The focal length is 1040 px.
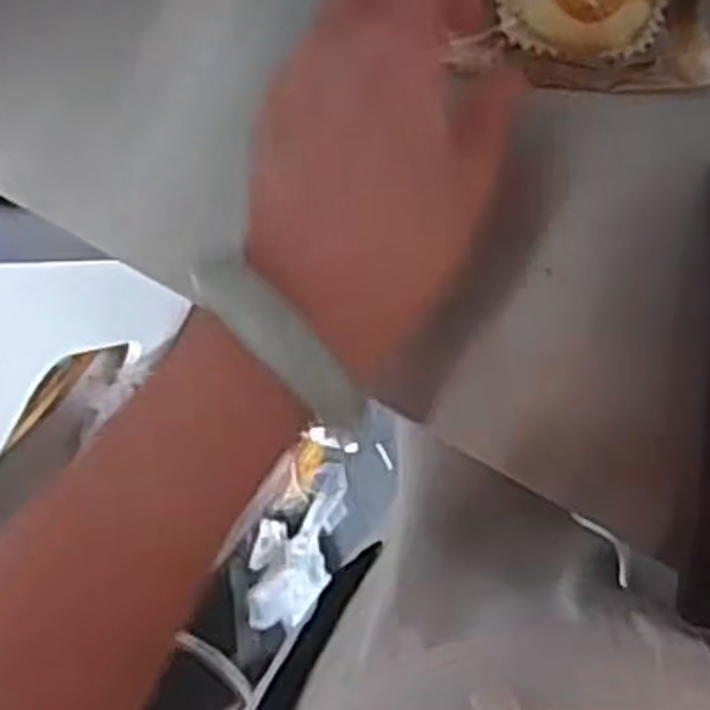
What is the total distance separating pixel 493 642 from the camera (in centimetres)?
40.7

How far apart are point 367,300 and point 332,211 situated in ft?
0.08

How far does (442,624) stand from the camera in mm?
438

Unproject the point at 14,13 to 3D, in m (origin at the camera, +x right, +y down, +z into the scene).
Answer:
(-0.275, -0.280, 0.867)

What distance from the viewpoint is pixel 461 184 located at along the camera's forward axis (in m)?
0.29

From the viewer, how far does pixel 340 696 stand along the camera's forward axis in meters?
0.42

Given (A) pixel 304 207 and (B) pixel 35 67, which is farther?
(B) pixel 35 67

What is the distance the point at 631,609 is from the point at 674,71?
0.22 m

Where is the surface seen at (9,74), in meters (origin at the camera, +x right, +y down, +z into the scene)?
(-0.282, -0.232, 0.881)

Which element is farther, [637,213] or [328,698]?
[637,213]

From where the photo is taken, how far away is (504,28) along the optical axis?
1.335ft

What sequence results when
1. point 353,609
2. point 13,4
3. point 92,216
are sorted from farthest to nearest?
1. point 92,216
2. point 13,4
3. point 353,609

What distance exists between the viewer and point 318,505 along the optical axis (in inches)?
52.55

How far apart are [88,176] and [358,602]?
586mm

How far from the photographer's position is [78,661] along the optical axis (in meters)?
0.27

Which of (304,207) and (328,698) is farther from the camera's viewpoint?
(328,698)

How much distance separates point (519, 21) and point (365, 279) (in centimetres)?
18.0

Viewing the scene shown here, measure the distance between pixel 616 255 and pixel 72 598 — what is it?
52.3 cm

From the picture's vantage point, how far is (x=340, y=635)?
0.47m

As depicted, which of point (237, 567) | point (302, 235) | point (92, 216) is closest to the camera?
point (302, 235)

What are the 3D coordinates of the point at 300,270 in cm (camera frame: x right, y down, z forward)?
(-1.4, -2.2, 27.8)

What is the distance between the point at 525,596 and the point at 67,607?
251mm

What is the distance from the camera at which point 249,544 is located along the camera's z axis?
1.37 m
